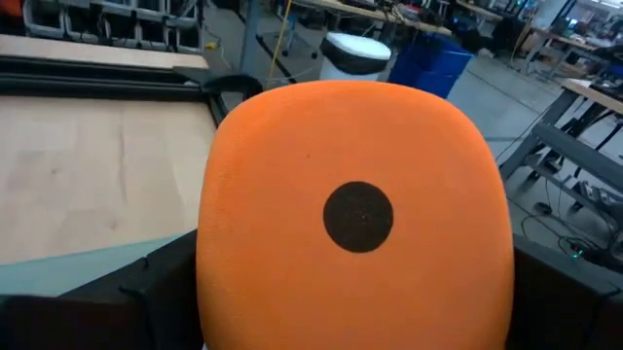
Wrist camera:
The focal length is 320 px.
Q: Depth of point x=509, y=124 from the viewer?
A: 3.37 m.
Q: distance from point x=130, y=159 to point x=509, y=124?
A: 3.84 m.
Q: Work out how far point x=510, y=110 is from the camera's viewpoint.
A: 3.77 m.
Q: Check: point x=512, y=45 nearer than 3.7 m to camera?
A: No.
